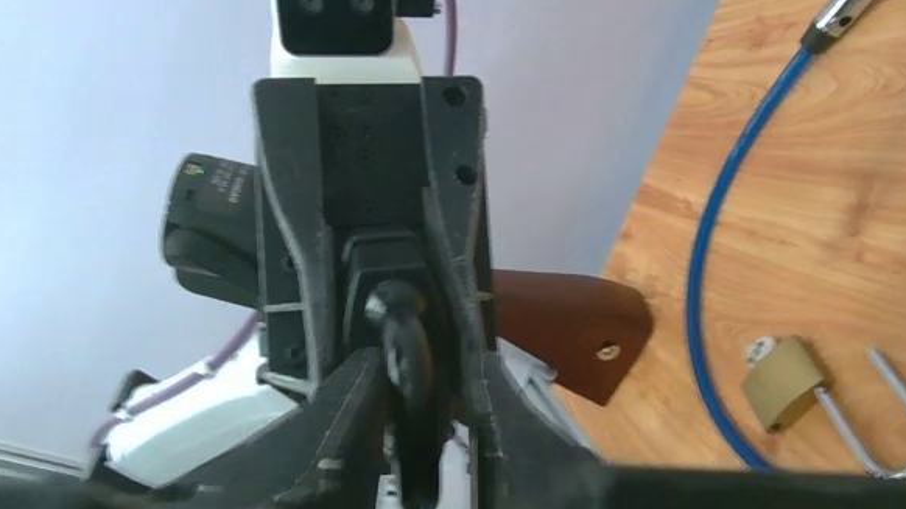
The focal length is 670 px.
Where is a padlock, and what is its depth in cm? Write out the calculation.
Position in the image: (785, 375)
Endpoints: (749, 399), (814, 356)
Apparent size = √((814 - 749)² + (399 - 356)²) = 78 px
Physical size ≈ 5.5 cm
Distance from the camera = focal length × physical size / apparent size = 670 × 5.5 / 78 = 47.2 cm
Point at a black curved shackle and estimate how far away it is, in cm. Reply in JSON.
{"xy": [396, 302], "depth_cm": 15.5}
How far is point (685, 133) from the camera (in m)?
0.71
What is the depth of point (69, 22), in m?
0.67
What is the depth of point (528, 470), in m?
0.08
